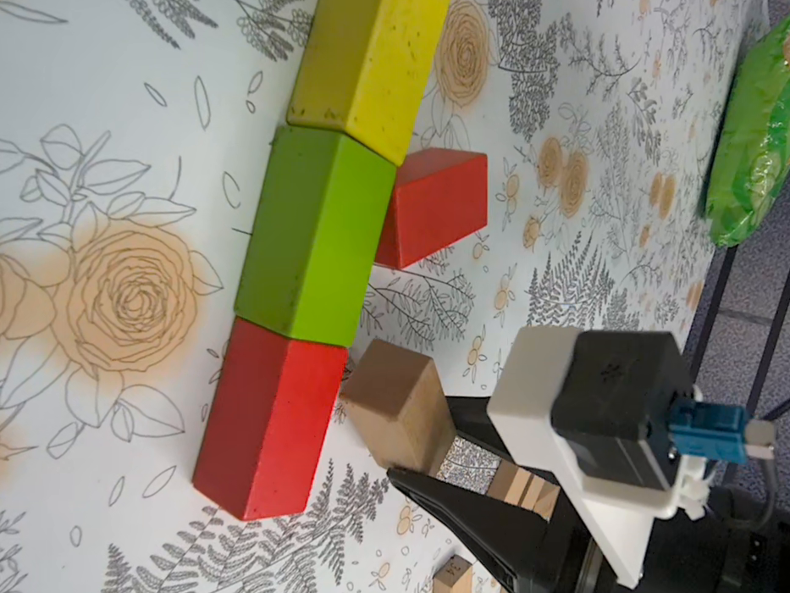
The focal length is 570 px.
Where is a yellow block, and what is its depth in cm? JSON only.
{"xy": [384, 0], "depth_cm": 17.2}
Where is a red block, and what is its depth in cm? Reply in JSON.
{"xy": [283, 377], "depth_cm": 18.0}
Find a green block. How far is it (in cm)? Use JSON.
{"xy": [328, 180], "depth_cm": 17.4}
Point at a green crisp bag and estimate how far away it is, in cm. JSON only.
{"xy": [774, 91], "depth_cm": 57.7}
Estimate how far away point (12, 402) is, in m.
0.15
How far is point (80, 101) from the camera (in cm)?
14.1
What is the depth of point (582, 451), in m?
0.15
